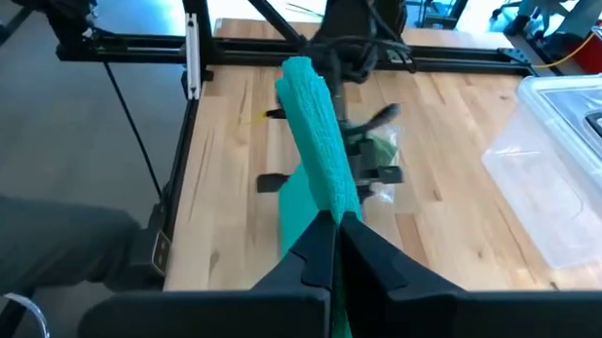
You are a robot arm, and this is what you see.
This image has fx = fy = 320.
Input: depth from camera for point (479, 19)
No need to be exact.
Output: 259 cm
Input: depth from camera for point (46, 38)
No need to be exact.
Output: 190 cm
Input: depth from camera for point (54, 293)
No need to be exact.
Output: 107 cm
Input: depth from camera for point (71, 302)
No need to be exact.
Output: 106 cm
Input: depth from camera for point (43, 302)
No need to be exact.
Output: 105 cm
